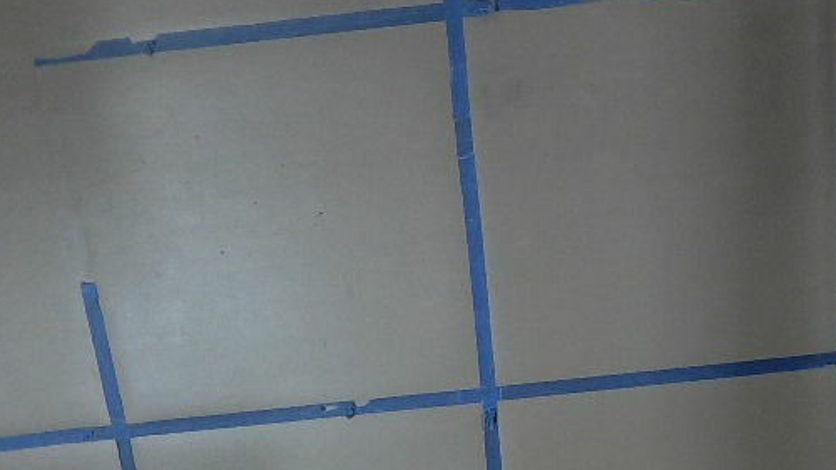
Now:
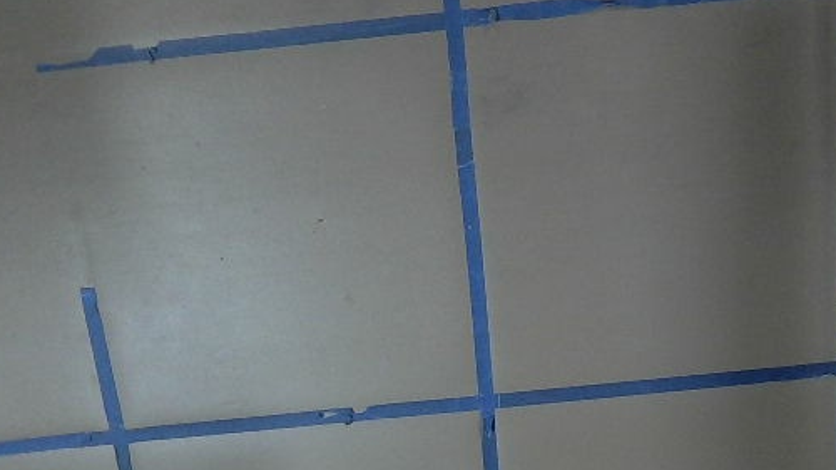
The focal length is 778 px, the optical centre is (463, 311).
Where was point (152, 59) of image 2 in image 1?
[151, 52]
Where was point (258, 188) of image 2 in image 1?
[258, 181]
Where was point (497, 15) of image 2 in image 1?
[496, 6]
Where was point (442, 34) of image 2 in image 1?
[441, 24]
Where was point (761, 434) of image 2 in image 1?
[764, 424]
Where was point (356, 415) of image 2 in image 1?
[358, 408]
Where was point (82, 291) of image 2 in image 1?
[83, 286]
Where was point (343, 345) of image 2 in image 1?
[344, 338]
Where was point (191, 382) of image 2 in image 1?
[192, 376]
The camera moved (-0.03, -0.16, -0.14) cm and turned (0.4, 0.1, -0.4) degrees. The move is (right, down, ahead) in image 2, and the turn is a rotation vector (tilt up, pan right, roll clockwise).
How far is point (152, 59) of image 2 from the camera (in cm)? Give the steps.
In image 1: (151, 52)
Lens distortion: small
With the camera's turn undone = (151, 52) rotated by (-0.4, -0.1, 0.4) degrees = (152, 56)
Shift in y = 56 - 59 = -3 px, too small to triangulate
Estimated depth ≈ 46.3 cm
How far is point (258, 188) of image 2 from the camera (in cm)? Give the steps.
In image 1: (258, 181)
Lens distortion: small
With the camera's turn undone = (258, 181) rotated by (-0.4, -0.1, 0.4) degrees = (258, 185)
Shift in y = 185 - 188 = -3 px, too small to triangulate
Estimated depth ≈ 48.2 cm
